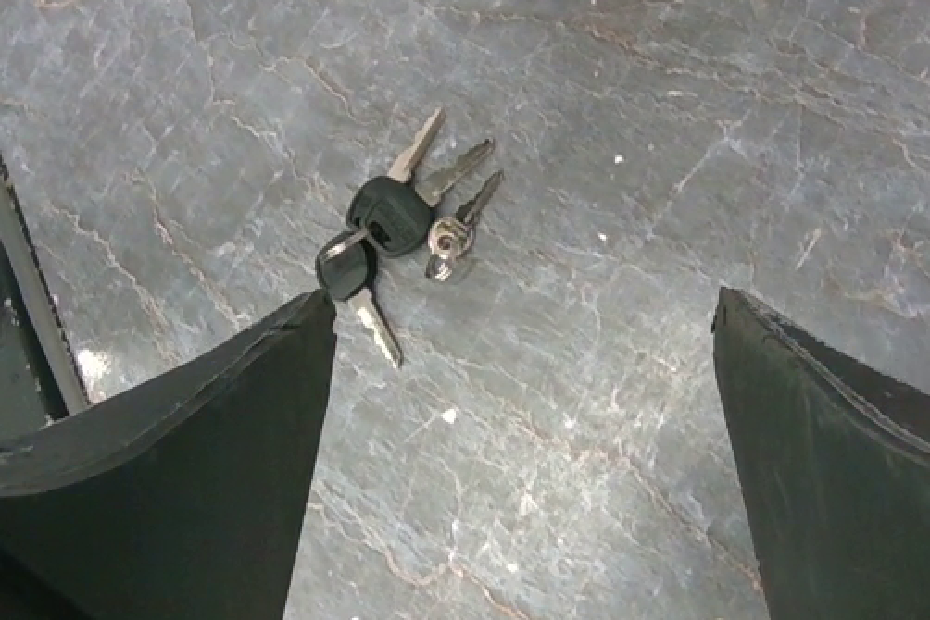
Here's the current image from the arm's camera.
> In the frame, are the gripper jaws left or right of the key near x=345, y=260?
right
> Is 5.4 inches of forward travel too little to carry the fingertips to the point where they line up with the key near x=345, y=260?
no
